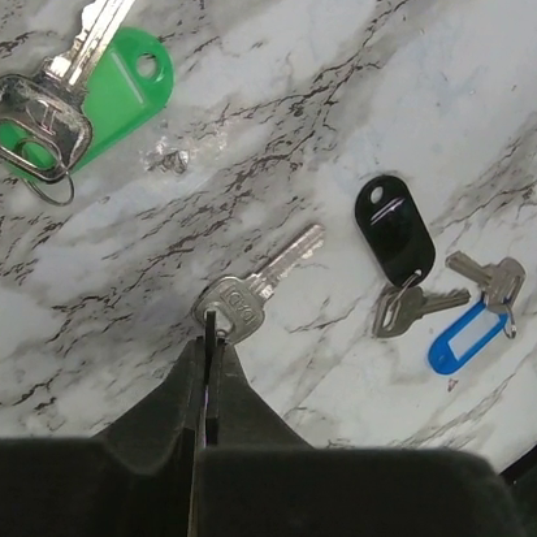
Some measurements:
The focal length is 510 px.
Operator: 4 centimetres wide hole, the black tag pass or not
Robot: yes
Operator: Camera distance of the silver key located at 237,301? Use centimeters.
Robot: The z-distance from the camera to the silver key located at 237,301 is 17.3 centimetres.
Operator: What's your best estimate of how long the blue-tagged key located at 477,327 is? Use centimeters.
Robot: The object referred to as the blue-tagged key located at 477,327 is roughly 3.8 centimetres long.
